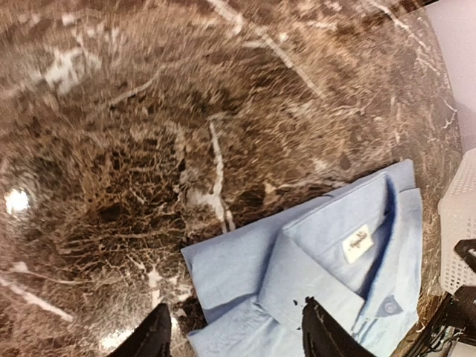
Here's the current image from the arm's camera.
How far does the arm still need to advance before the fingertips are even with the cloth located at (255, 273)? A rough figure will do. Say it as you would aloud.

Five centimetres.

Gripper needs to go left or right to reach the cloth located at (255, 273)?

Right.

